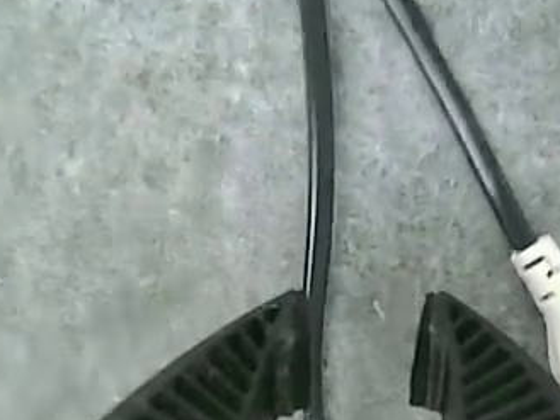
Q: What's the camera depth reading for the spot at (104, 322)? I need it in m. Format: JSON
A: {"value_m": 0.160}
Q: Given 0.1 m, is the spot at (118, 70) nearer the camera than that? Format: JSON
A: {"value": false}
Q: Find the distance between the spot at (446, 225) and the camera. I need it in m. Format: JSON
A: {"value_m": 0.159}
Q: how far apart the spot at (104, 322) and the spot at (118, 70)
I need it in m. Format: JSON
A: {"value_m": 0.051}
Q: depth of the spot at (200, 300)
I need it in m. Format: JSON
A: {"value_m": 0.160}
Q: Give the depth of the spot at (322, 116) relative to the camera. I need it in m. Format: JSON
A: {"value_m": 0.155}
